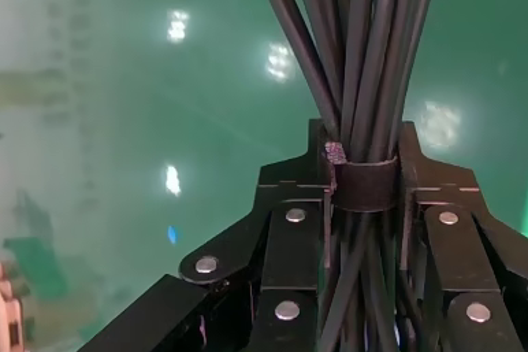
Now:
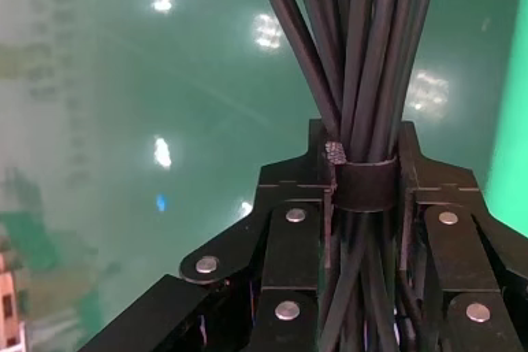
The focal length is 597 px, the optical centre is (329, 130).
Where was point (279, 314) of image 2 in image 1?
on the gripper
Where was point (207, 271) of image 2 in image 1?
on the gripper
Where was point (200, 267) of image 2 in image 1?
on the gripper
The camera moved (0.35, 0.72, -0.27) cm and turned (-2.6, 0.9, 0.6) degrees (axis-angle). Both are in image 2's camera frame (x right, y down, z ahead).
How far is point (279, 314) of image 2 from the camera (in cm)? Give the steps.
Match in image 1: it moves with the camera, so can't triangulate
Depth ≈ 9.4 cm
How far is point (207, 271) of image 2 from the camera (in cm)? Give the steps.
Match in image 1: it moves with the camera, so can't triangulate
Depth ≈ 10.8 cm
